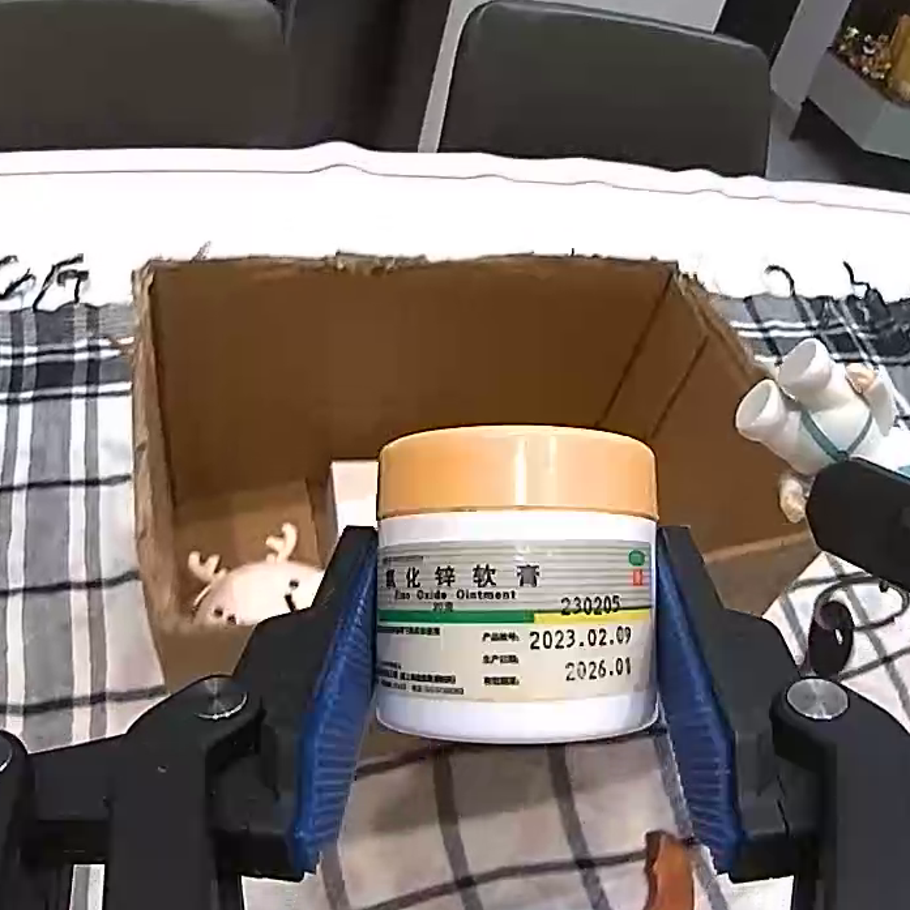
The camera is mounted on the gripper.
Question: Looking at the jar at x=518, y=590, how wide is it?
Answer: roughly 3.6 centimeters

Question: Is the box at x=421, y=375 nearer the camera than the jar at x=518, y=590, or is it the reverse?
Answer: the jar

